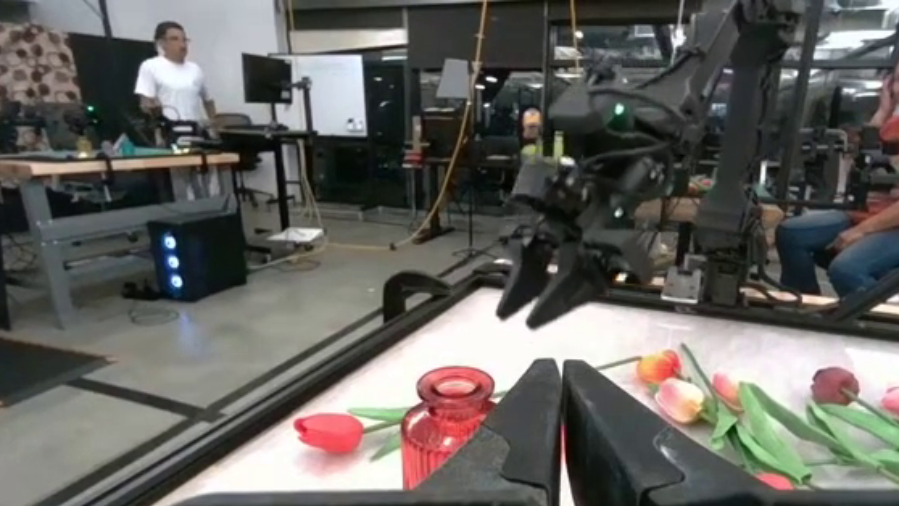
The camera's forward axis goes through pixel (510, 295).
Prompt: Could you work out the 3D offset from the gripper's fingertips to the red vase? Three numbers please, in millimeters, along the camera axes: x right, y down, z forward.
Response: (-39, 35, 116)

Prompt: What move, in millimeters along the camera axes (x right, y down, z forward), would bring the gripper's fingertips exactly to the flower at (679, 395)?
Response: (137, 69, 348)

